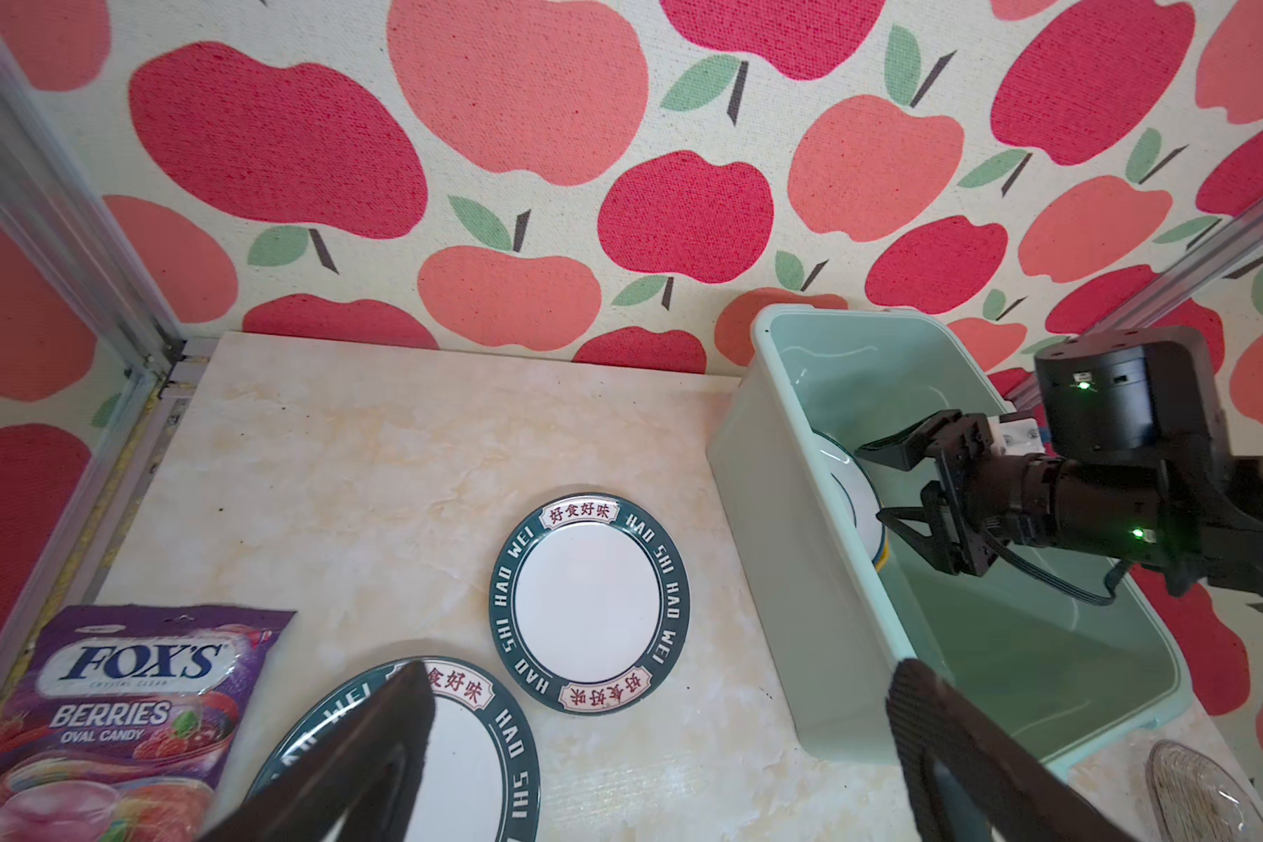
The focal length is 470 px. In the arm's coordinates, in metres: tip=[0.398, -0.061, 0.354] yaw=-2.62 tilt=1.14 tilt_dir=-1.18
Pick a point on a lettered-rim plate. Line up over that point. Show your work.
Lettered-rim plate: pixel (572, 697)
Going straight down, the gripper lands at: (537, 772)
Error right in the image ≈ 0.021 m
Error up in the image ≈ 0.047 m
Image right, in the arm's axes = (cos(yaw), sin(yaw)) = (cos(-2.62), sin(-2.62)) = (-0.867, -0.498)
Image up, in the arm's axes = (-sin(yaw), cos(yaw)) = (0.498, -0.867)
Move = error right · image right + error up · image up = 0.021 · (-0.867, -0.498) + 0.047 · (0.498, -0.867) = (0.005, -0.051) m
New position = tip + move = (0.398, -0.061) + (0.005, -0.051) = (0.403, -0.112) m
Distance to move = √(0.005² + (-0.051)²) = 0.051 m
Lined up before moving (within 0.02 m)? 0.051 ≥ 0.02, so no
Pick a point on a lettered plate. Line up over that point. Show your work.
Lettered plate: pixel (586, 598)
Going straight down, the gripper lands at: (537, 772)
Error right in the image ≈ 0.027 m
Error up in the image ≈ 0.123 m
Image right, in the arm's axes = (cos(yaw), sin(yaw)) = (cos(-2.62), sin(-2.62)) = (-0.867, -0.498)
Image up, in the arm's axes = (-sin(yaw), cos(yaw)) = (0.498, -0.867)
Move = error right · image right + error up · image up = 0.027 · (-0.867, -0.498) + 0.123 · (0.498, -0.867) = (0.038, -0.120) m
New position = tip + move = (0.398, -0.061) + (0.038, -0.120) = (0.436, -0.181) m
Distance to move = √(0.038² + (-0.120)²) = 0.126 m
Lined up before moving (within 0.02 m)? 0.126 ≥ 0.02, so no
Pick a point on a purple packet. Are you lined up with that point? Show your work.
Purple packet: pixel (123, 709)
Going straight down, the gripper lands at: (537, 772)
Error right in the image ≈ -0.254 m
Error up in the image ≈ 0.028 m
Image right, in the arm's axes = (cos(yaw), sin(yaw)) = (cos(-2.62), sin(-2.62)) = (-0.867, -0.498)
Image up, in the arm's axes = (-sin(yaw), cos(yaw)) = (0.498, -0.867)
Move = error right · image right + error up · image up = -0.254 · (-0.867, -0.498) + 0.028 · (0.498, -0.867) = (0.234, 0.102) m
New position = tip + move = (0.398, -0.061) + (0.234, 0.102) = (0.632, 0.041) m
Distance to move = √(0.234² + 0.102²) = 0.255 m
Lined up (within 0.02 m)? 0.255 ≥ 0.02, so no
